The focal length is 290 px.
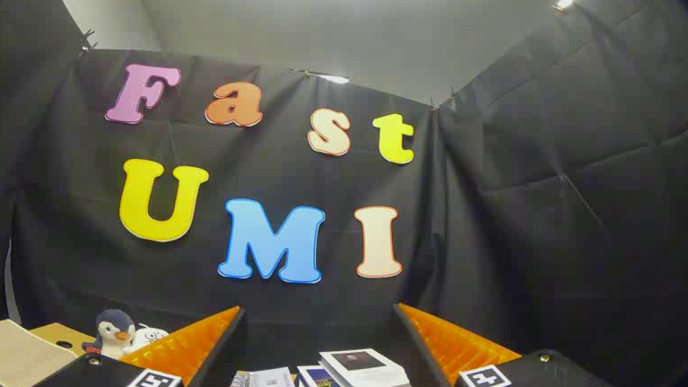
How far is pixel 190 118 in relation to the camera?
1.02 meters

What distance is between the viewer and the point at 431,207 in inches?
45.02

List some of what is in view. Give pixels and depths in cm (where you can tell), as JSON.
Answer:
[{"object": "pale flat board", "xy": [5, 355]}, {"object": "plush penguin", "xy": [115, 330], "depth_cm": 44.5}]

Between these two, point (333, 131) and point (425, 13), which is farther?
point (425, 13)

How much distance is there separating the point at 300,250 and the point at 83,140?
1.00 meters

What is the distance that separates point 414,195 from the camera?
3.814 ft

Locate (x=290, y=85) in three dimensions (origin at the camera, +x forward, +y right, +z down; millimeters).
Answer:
(1199, -228, -544)

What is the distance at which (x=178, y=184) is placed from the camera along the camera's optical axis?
3.066 ft

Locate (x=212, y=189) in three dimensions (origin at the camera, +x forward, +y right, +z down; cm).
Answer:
(97.2, -46.6, -1.9)

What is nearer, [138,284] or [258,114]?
[138,284]

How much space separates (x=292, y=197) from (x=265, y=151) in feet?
0.75

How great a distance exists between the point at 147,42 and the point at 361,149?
2.28 m

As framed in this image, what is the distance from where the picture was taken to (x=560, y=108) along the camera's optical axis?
644mm

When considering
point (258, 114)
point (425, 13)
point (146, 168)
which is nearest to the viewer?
point (146, 168)

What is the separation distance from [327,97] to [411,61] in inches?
58.57

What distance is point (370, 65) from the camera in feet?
7.81

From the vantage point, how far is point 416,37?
6.639 feet

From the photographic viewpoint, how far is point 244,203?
986 millimetres
